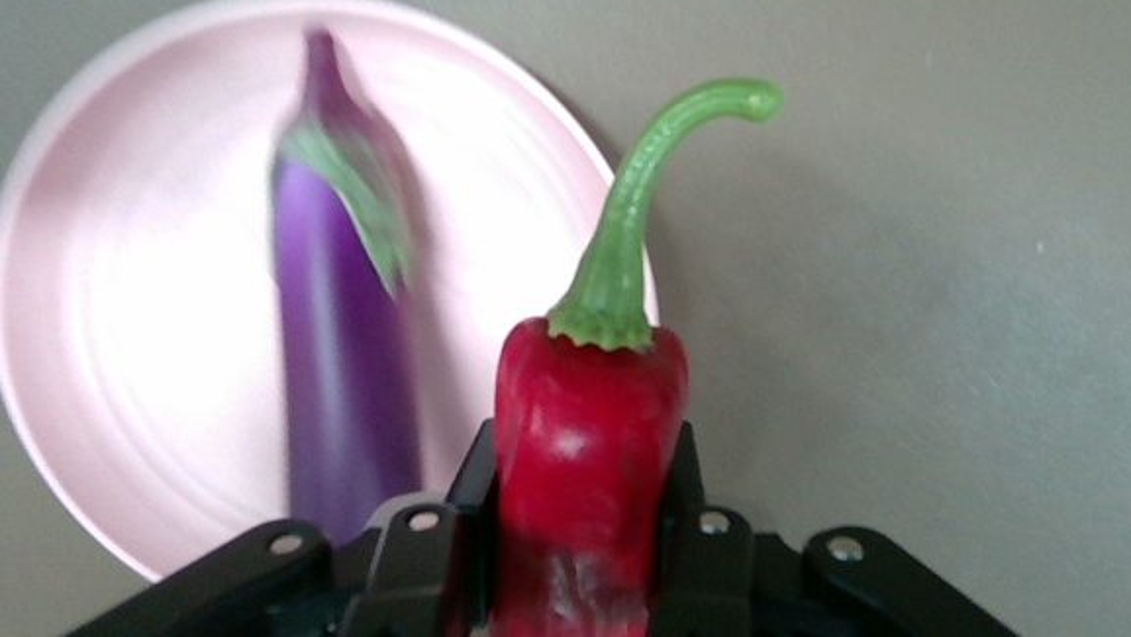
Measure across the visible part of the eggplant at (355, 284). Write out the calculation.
Actual size ≈ 3.4 cm
Opposite edges: (277, 288), (404, 282)
Apparent size = √((404 - 277)² + (288 - 282)²) = 127 px
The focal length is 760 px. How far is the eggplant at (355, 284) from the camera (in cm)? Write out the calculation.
Distance = focal length · actual size / apparent size = 760 · 3.4 / 127 = 20.3 cm
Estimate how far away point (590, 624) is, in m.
0.121
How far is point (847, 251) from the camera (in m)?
0.254
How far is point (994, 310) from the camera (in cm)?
25.7
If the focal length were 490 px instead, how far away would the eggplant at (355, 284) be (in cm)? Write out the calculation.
Distance = focal length · actual size / apparent size = 490 · 3.4 / 127 = 13.1 cm
